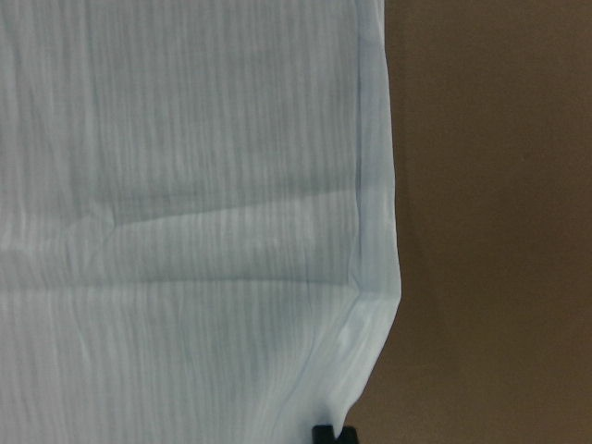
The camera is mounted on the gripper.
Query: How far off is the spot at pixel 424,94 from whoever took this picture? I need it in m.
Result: About 0.193 metres
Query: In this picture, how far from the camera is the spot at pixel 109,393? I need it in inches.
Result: About 7.8 inches
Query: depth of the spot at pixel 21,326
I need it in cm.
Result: About 19.5 centimetres
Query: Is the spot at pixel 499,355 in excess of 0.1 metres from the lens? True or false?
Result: True
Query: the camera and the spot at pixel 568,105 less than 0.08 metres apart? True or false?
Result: False
